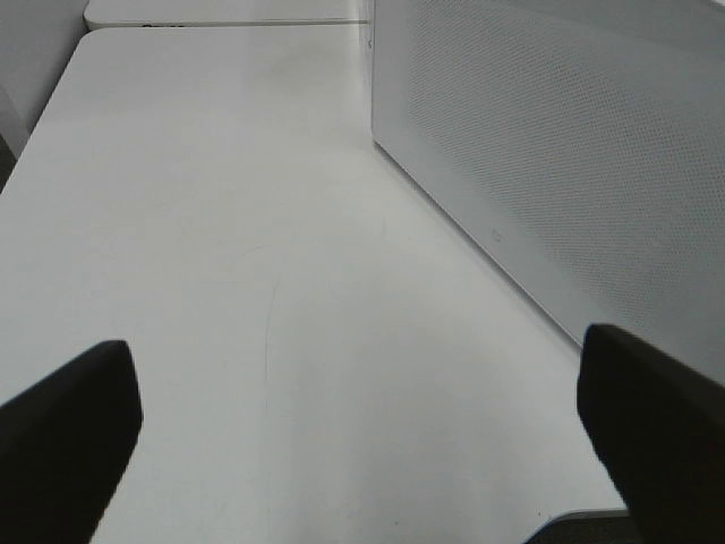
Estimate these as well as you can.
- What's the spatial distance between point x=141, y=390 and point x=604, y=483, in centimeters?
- 30.7cm
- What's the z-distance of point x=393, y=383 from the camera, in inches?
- 15.3in
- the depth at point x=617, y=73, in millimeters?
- 283mm
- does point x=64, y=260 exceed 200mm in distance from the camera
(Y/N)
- Y
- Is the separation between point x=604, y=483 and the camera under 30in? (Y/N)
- Y
